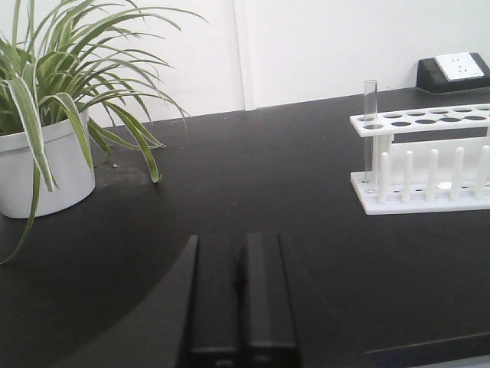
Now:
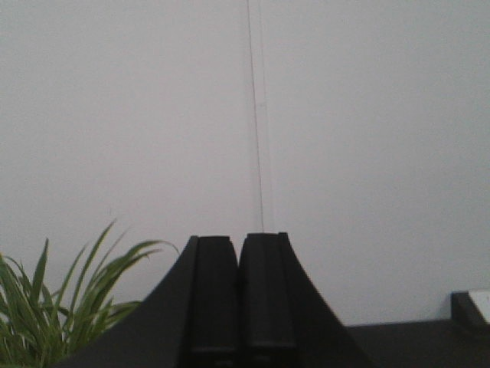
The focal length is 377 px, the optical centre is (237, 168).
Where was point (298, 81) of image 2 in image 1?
out of view
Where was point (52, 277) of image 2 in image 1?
hidden
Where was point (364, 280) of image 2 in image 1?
[335, 52]
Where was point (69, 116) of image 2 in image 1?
out of view
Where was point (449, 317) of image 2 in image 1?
[413, 85]
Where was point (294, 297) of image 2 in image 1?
on the gripper
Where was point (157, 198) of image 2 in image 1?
out of view
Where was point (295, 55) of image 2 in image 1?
out of view
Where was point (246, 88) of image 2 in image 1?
out of view
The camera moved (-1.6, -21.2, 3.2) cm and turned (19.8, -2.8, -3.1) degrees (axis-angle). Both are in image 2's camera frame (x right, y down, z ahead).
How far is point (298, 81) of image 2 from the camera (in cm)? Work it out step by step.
In image 1: out of view, so can't triangulate
Depth by eye ≈ 89.5 cm
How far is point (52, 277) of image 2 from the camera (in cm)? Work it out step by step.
In image 1: hidden, so can't triangulate
Depth by eye ≈ 90.1 cm
